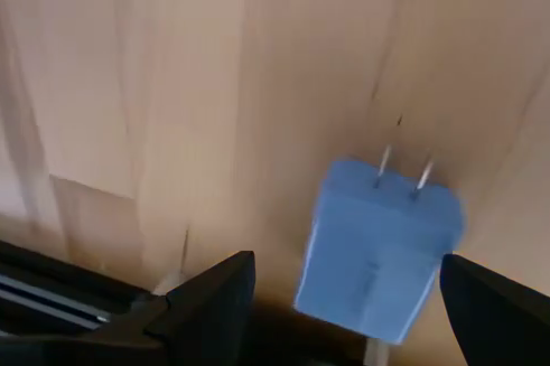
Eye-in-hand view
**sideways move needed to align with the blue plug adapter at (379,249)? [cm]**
right 1.1 centimeters

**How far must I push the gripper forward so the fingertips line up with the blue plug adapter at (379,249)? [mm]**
5 millimeters

